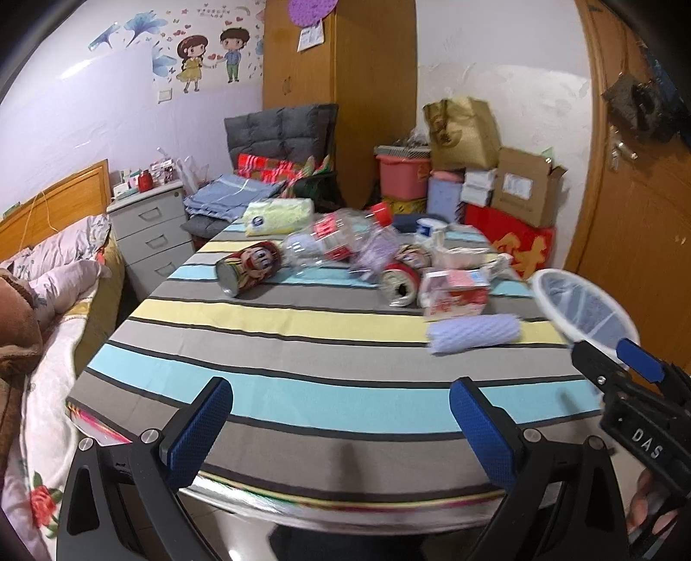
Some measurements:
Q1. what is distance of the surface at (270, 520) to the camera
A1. 0.121 m, roughly.

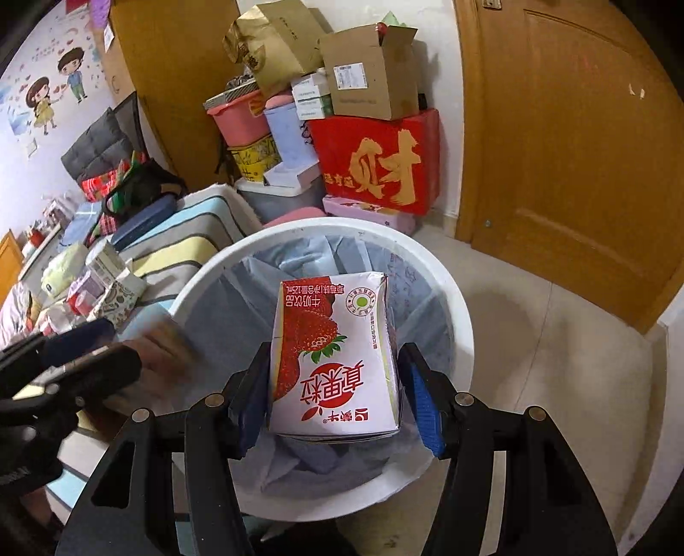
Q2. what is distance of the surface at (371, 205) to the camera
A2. 0.851 m, roughly.

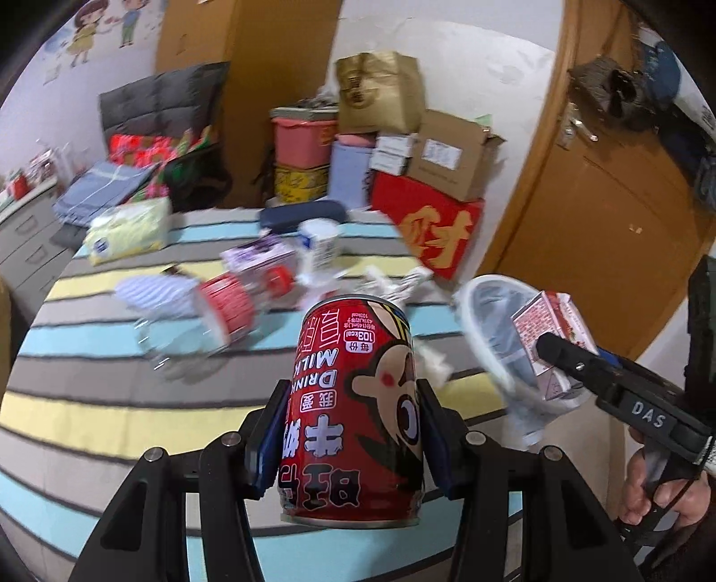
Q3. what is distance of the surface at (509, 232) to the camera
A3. 0.873 m, roughly.

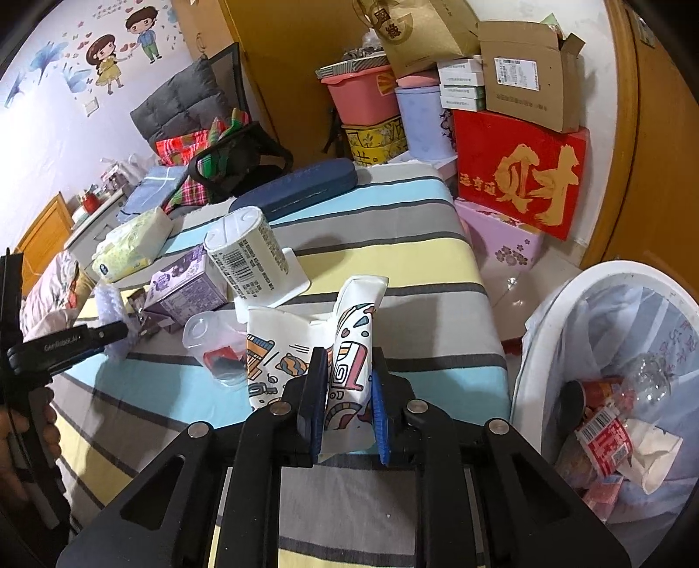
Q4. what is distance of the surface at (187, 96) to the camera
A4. 0.518 m, roughly.

